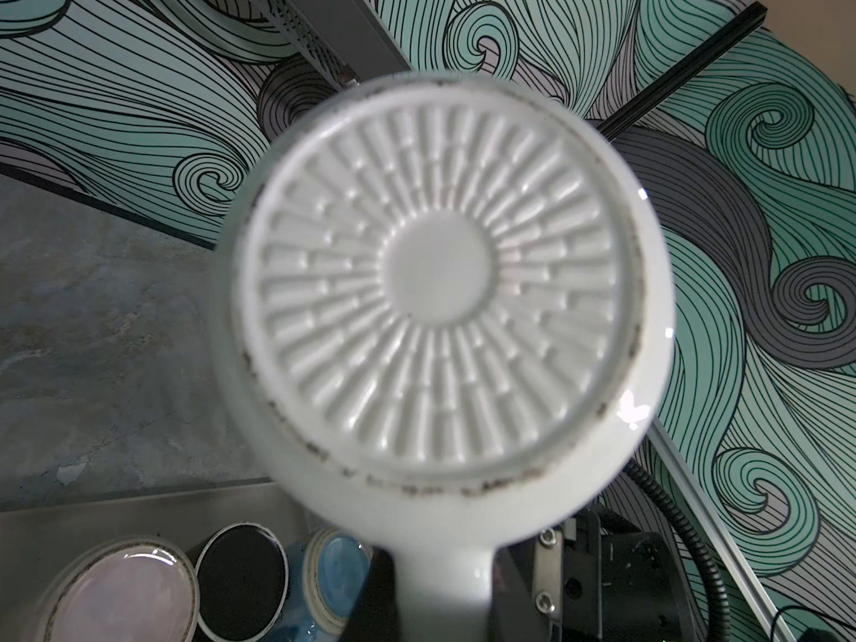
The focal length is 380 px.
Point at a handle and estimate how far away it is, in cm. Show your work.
Location: (446, 580)
Opposite edges: (396, 595), (491, 595)
Size in pixels = 491 - 396 = 95 px
Physical size ≈ 1.7 cm
Depth = focal length * physical size / size in pixels = 380 * 1.7 / 95 = 6.8 cm
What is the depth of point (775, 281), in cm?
59.8
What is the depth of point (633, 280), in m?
0.069
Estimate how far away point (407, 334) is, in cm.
7.3
